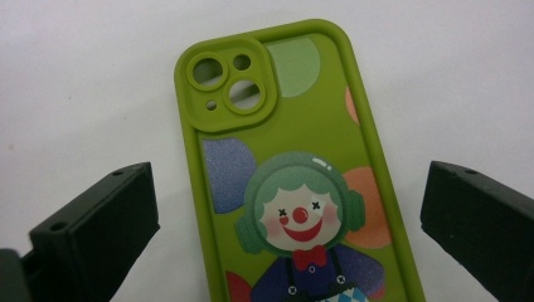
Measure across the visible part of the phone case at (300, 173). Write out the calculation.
Real span ~ 7.4 cm
Opposite edges: (194, 195), (383, 156)
Span in the image = sqrt((383 - 194)**2 + (195 - 156)**2) = 193 px
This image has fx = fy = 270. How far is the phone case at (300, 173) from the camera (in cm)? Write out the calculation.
Distance from the camera = focal length * real span / span in the image = 270 * 7.4 / 193 = 10.4 cm
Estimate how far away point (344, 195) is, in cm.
10.4
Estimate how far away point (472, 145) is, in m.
0.117
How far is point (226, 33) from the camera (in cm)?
12.9
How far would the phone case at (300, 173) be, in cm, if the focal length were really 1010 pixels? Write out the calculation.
Distance from the camera = focal length * real span / span in the image = 1010 * 7.4 / 193 = 38.7 cm
